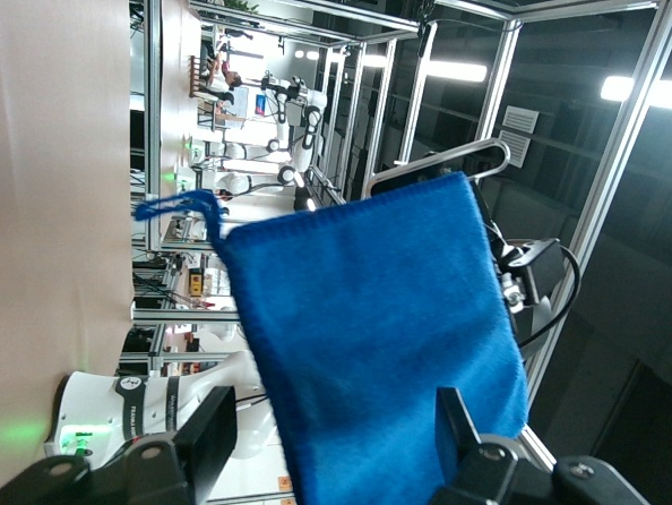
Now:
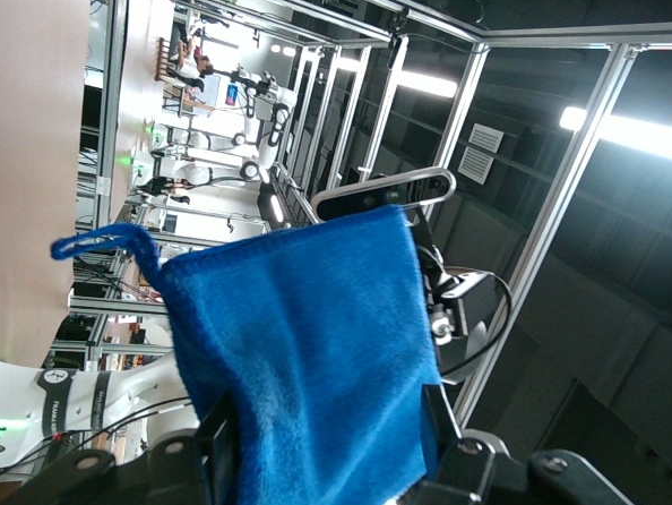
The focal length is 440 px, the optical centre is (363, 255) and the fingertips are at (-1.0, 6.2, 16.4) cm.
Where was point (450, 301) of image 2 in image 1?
[519, 269]
